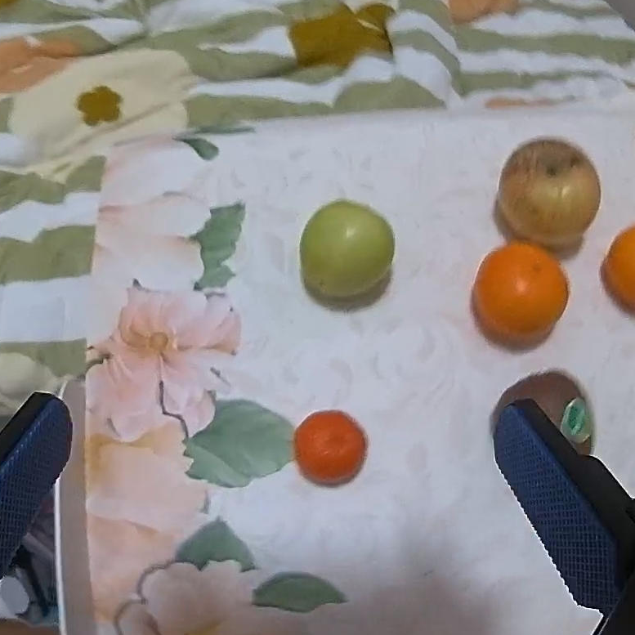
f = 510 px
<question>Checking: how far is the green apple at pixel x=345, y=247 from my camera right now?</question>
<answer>27 cm.</answer>
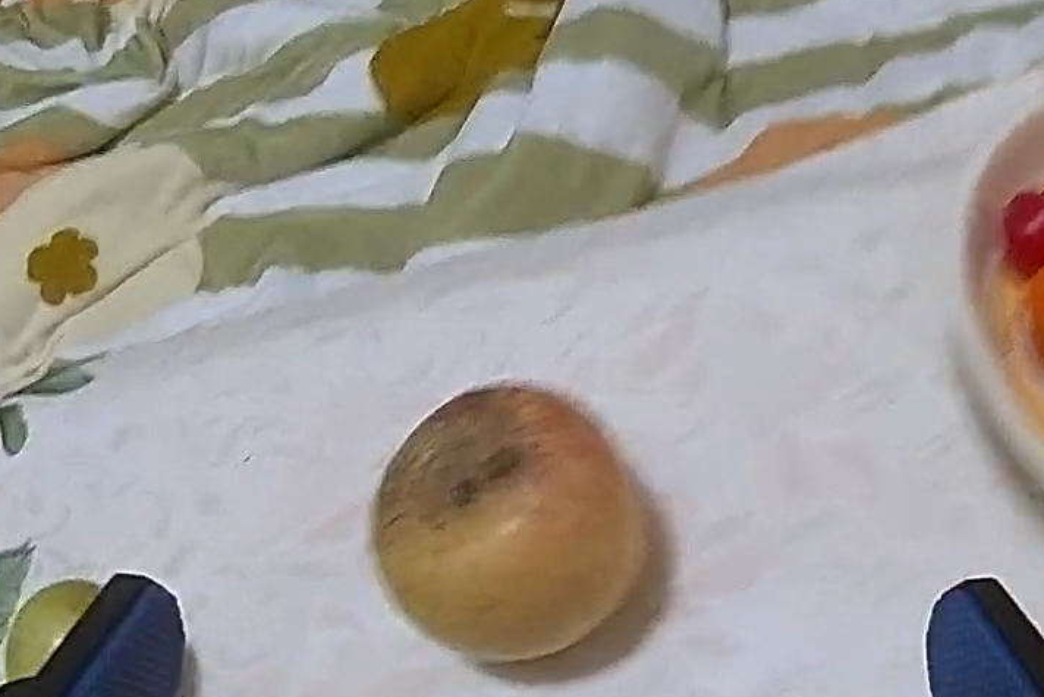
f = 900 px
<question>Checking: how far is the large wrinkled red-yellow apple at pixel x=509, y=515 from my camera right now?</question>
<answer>21 cm.</answer>
